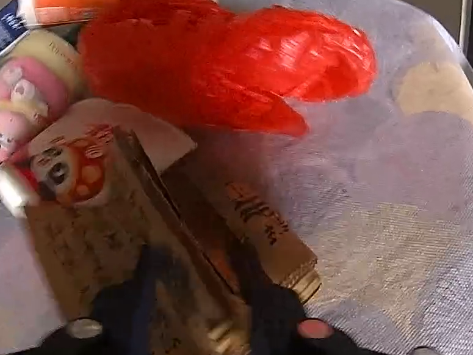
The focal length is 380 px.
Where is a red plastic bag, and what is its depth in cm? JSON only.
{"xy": [175, 56], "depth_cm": 14.6}
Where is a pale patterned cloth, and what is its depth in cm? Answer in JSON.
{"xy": [395, 188], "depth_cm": 14.1}
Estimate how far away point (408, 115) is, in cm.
15.8
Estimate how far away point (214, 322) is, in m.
0.10
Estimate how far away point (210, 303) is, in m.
0.10
